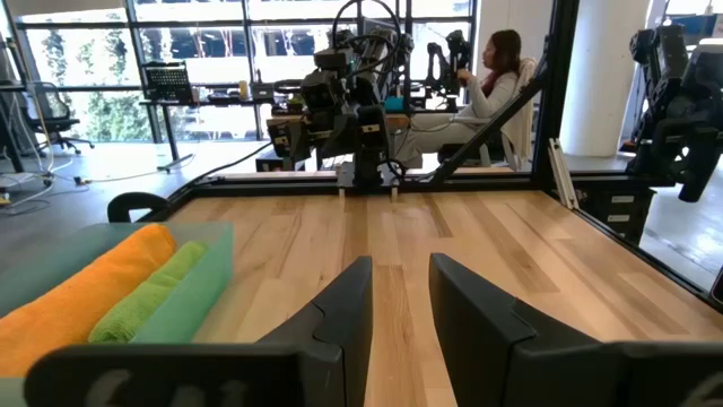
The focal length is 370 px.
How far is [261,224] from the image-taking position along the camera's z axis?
580mm

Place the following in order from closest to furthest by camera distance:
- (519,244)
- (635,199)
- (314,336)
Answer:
(314,336)
(519,244)
(635,199)

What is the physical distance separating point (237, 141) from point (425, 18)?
81.82 inches

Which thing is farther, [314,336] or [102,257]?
[102,257]

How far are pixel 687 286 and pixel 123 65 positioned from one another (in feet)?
13.888

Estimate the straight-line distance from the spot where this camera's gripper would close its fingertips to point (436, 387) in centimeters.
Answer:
20.8

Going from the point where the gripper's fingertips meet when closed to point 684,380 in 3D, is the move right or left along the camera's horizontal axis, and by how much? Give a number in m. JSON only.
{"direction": "right", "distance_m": 0.021}

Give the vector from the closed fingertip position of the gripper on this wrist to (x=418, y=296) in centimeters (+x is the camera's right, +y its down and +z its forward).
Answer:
(4.7, 7.6, 27.9)

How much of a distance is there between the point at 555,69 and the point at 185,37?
3536mm

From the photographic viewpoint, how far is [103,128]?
3.591 metres

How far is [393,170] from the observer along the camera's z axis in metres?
0.754

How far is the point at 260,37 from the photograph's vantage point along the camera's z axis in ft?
10.814

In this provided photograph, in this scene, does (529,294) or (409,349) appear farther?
(529,294)

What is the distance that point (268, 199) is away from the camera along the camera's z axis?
27.30 inches

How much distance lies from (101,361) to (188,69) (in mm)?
3670

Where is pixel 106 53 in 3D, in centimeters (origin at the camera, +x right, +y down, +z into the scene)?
(-240.4, -143.1, 337.2)

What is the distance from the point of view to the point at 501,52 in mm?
1951

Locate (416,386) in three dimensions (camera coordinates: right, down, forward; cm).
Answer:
(3.9, 13.6, 27.7)

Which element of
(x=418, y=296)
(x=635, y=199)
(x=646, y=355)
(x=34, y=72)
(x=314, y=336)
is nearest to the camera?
(x=646, y=355)

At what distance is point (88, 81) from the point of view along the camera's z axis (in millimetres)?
3455

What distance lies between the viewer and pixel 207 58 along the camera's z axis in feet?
11.008

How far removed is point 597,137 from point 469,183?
321.9 cm

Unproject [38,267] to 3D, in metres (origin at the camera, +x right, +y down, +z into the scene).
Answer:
(-0.336, 0.062, 0.373)

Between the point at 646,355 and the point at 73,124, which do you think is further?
the point at 73,124

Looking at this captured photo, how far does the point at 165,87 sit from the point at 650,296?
3.642 metres

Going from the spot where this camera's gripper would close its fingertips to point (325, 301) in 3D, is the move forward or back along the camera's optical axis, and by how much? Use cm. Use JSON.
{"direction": "back", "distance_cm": 3.4}

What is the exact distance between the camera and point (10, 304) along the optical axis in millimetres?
334
